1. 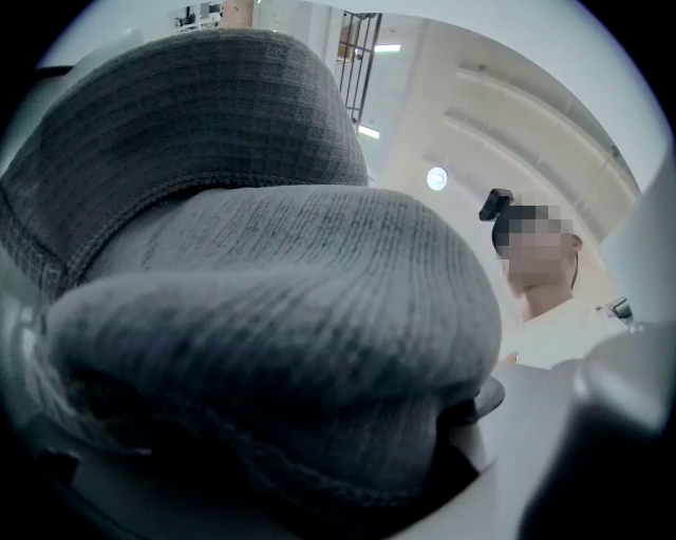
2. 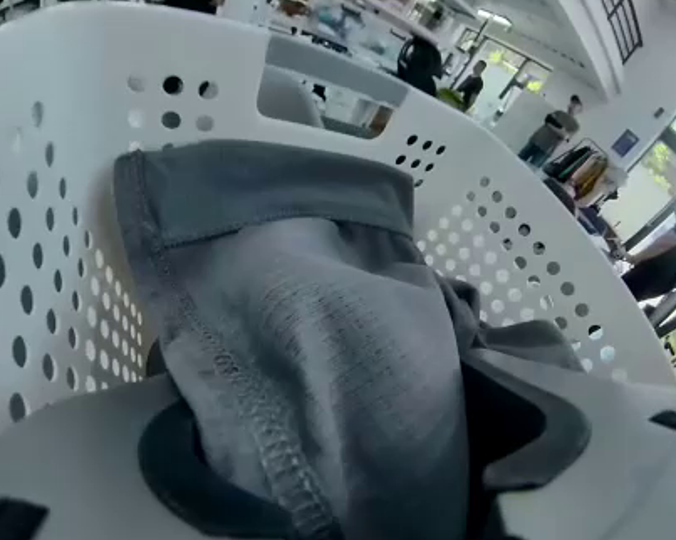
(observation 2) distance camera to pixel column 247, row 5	4.0 feet.
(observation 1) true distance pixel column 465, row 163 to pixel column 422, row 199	5.5 feet.
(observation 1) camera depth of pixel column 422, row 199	14.6 feet.
